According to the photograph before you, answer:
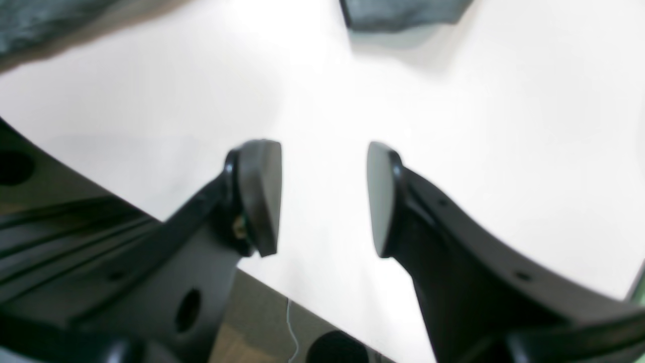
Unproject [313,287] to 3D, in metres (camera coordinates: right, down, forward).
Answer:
(-0.007, 0.074, 0.195)

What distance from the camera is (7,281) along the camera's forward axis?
0.679 feet

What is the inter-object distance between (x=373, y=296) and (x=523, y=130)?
0.167 metres

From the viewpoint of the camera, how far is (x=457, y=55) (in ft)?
0.645

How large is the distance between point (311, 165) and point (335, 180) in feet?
0.064

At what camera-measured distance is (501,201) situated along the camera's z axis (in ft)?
0.688

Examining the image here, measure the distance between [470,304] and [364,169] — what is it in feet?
0.450

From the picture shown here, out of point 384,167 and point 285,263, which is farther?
point 285,263

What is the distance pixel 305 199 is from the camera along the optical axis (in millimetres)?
190

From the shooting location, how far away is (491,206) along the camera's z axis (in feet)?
0.686

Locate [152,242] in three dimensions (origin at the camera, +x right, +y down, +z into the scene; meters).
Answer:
(-0.041, 0.015, 0.067)

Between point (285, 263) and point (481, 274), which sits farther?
point (285, 263)

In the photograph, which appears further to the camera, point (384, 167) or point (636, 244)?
point (636, 244)

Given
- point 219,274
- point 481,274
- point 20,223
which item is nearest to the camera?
point 481,274

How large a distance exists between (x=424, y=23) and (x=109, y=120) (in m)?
0.214

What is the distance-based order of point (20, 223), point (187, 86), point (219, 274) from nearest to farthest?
point (219, 274)
point (187, 86)
point (20, 223)

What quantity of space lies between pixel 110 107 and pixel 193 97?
0.050 meters

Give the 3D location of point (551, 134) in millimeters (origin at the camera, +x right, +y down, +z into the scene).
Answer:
(175, -36, 211)

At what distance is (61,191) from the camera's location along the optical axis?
807 millimetres

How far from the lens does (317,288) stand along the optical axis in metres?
0.196

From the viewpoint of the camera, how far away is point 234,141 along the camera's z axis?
0.593ft

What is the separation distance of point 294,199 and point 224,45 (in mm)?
109

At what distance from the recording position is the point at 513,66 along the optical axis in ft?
0.666
